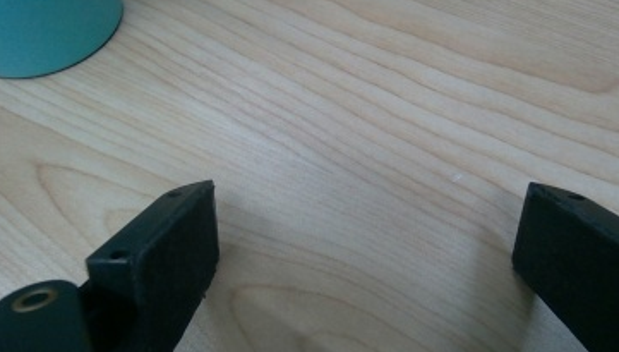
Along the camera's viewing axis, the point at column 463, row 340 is 89 mm out.
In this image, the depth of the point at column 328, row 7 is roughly 151 mm.
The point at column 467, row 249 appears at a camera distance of 100 mm.
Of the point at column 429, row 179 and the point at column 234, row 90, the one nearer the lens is the point at column 429, row 179.
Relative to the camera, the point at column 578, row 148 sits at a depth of 114 mm.
